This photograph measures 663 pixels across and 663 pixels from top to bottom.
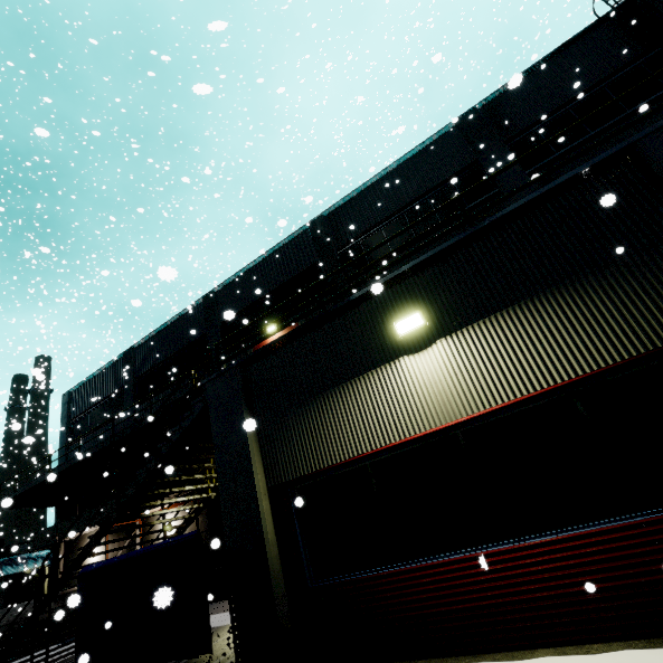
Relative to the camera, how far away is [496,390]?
4887 mm

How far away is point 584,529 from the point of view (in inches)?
162

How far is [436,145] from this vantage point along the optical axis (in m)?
15.9

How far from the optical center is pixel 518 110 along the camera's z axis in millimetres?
14341

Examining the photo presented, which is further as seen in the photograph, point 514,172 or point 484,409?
point 514,172

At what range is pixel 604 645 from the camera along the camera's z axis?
3.71m

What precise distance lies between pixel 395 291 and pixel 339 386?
6.18 feet

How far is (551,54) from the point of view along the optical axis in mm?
14012

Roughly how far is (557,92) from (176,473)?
22.9m

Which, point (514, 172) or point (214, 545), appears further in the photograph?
point (514, 172)

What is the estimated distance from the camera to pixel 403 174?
16420mm

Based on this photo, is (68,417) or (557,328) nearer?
(557,328)

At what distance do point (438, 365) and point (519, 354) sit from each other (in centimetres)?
108

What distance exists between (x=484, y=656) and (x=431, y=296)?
462 centimetres

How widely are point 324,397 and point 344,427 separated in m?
0.65

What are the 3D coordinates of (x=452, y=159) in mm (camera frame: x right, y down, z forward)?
(5140, -7304, 15308)

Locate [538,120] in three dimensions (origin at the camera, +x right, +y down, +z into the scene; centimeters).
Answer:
(792, -807, 1382)

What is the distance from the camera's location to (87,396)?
84.9 ft

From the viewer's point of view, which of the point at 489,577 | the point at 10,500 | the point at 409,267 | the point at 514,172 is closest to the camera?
the point at 489,577

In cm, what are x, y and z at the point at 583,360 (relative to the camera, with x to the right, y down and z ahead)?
(313, 37, 448)

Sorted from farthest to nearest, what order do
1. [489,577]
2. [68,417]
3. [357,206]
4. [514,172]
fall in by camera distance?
[68,417] > [357,206] > [514,172] > [489,577]

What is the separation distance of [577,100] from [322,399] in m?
15.0

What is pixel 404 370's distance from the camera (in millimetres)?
5638
